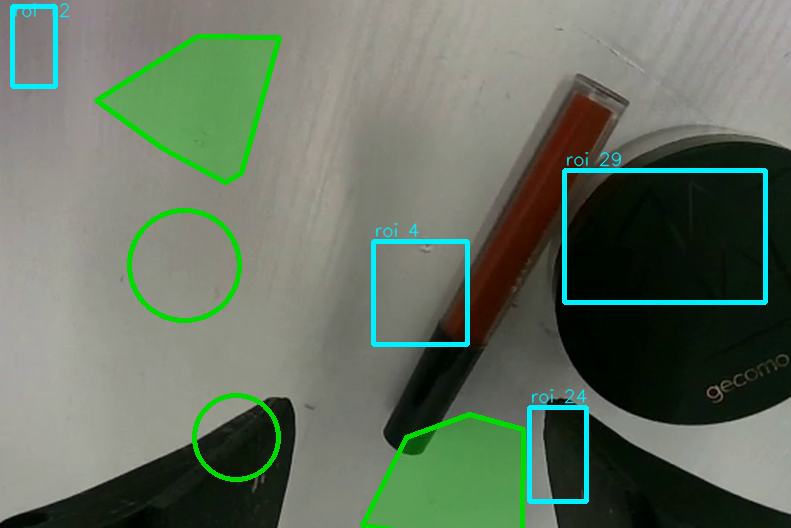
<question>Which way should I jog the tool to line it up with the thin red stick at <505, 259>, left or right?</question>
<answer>right</answer>
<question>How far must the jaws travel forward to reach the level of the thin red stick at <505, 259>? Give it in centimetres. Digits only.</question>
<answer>2.3</answer>
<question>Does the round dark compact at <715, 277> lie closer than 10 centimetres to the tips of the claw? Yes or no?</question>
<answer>Yes.</answer>
